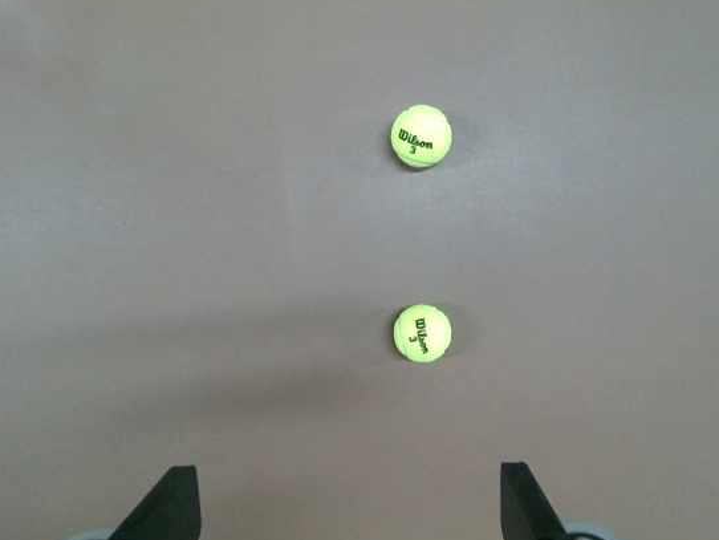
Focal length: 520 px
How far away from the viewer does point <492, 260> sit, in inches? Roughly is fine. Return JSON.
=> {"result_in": 25}
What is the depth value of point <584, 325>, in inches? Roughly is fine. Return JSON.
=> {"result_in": 25}
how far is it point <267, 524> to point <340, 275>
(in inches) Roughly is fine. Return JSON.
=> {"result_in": 14}
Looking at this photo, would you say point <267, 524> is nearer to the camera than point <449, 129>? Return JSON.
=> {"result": false}
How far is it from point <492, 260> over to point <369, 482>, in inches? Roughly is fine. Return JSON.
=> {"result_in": 13}
